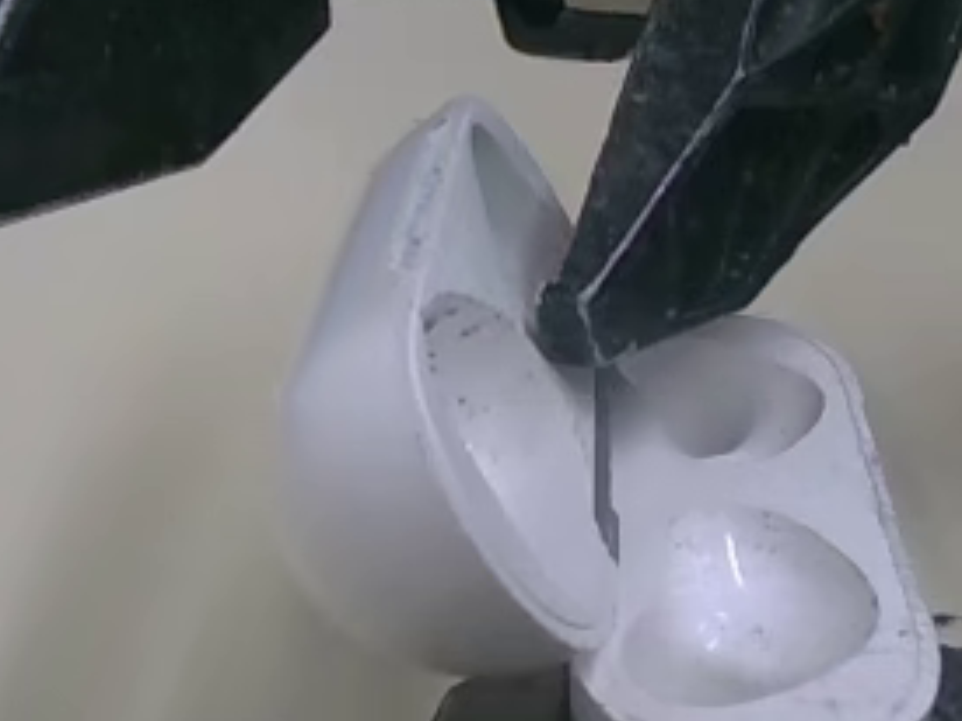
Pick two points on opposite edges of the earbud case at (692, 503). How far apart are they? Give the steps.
Actual size ≈ 3.0 cm
Endpoints: (487, 674), (850, 373)
Size in the image = sqrt((850 - 487)^2 + (674 - 373)^2) = 472 px
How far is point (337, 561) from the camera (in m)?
0.077
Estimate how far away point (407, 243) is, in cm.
8.2
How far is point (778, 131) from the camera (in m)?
0.090
